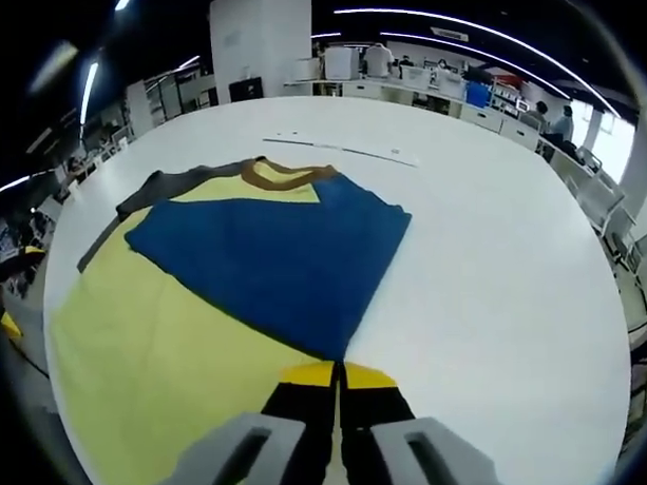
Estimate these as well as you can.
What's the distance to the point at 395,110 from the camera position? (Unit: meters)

about 0.596 meters

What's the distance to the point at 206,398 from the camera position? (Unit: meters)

about 0.095 meters

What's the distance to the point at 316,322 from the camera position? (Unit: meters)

about 0.125 meters

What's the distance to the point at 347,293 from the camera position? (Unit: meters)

about 0.139 meters

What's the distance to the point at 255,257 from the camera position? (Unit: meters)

about 0.159 meters

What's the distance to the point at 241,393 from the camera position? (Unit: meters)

about 0.099 meters

